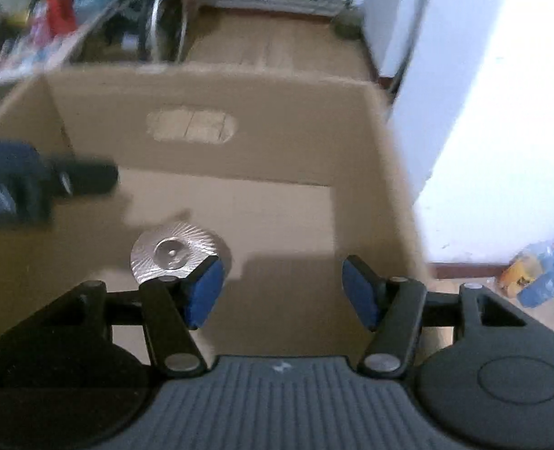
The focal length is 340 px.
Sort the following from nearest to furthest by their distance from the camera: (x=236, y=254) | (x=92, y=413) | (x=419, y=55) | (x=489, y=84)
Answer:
(x=92, y=413)
(x=236, y=254)
(x=489, y=84)
(x=419, y=55)

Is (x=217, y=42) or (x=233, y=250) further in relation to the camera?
(x=217, y=42)

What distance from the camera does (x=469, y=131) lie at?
0.524m

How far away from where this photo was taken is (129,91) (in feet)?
0.862

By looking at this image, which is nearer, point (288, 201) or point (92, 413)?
point (92, 413)

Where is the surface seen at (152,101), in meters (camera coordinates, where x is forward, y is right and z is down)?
(0.274, -0.113, -0.108)

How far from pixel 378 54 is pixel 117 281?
1.679m

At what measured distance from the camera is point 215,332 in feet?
0.828

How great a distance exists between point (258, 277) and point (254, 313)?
3.3 cm

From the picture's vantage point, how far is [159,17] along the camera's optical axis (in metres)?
1.037

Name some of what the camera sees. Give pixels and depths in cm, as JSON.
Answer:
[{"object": "ribbed silver disc", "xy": [173, 257], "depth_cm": 23.4}, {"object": "cardboard box", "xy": [277, 132], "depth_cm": 30.8}]

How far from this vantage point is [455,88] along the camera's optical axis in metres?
0.531

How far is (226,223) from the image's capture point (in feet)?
1.023

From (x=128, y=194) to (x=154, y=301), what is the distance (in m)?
0.264

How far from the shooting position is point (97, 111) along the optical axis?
272 mm

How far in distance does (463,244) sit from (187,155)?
794 mm

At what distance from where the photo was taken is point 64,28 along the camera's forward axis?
0.698 metres

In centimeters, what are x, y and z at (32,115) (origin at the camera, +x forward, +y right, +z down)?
(23.0, -21.9, -9.0)
